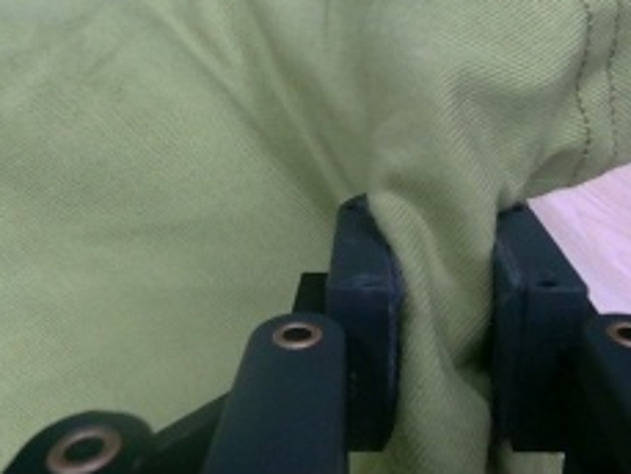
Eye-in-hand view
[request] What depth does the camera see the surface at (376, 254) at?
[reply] 0.082 m
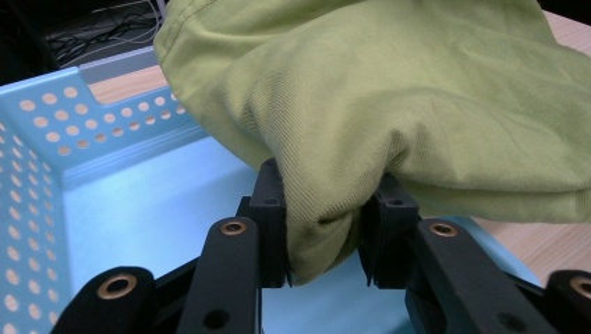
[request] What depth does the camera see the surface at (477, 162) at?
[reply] 0.096 m
